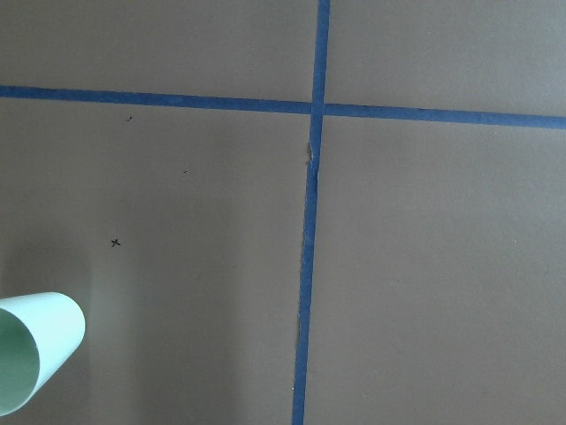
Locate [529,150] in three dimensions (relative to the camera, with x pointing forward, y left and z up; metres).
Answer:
(0.347, -0.209, 0.051)

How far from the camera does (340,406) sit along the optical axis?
0.352 m

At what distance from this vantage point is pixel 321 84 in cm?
34.6

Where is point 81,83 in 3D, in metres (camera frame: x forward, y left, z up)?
(0.346, 0.171, 0.108)

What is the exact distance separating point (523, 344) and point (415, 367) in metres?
0.095

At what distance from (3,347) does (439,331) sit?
0.359 meters

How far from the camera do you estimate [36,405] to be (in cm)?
35.2

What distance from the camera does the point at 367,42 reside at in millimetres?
345

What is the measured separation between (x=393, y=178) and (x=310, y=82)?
10.7 centimetres

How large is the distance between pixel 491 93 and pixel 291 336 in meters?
0.268

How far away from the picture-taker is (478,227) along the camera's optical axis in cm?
34.9

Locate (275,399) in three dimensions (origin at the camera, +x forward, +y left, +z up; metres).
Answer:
(0.352, 0.007, -0.162)

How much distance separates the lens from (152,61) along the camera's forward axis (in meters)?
0.346

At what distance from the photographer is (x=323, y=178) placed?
34.8cm

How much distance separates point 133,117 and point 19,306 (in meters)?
0.169

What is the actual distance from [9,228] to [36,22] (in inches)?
6.97

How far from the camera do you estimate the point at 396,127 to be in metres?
0.347

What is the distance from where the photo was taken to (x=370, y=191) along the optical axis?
1.142 feet
